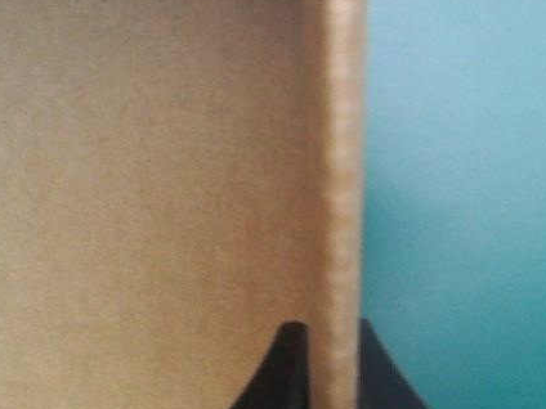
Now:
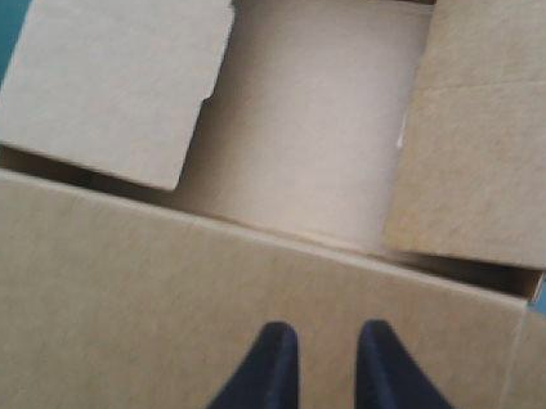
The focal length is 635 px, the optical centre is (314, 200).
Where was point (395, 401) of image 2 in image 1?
on the gripper
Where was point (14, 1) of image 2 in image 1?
out of view
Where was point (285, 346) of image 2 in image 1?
on the gripper
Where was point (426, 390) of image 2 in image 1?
on the gripper
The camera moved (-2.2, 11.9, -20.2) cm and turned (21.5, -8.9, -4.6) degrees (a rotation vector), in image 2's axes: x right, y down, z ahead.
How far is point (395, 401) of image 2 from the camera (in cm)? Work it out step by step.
Same point in image 1: it moves with the camera, so can't triangulate
Estimated depth ≈ 8.9 cm
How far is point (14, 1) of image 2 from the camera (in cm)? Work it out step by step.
Same point in image 1: out of view, so can't triangulate
Estimated depth ≈ 47.9 cm
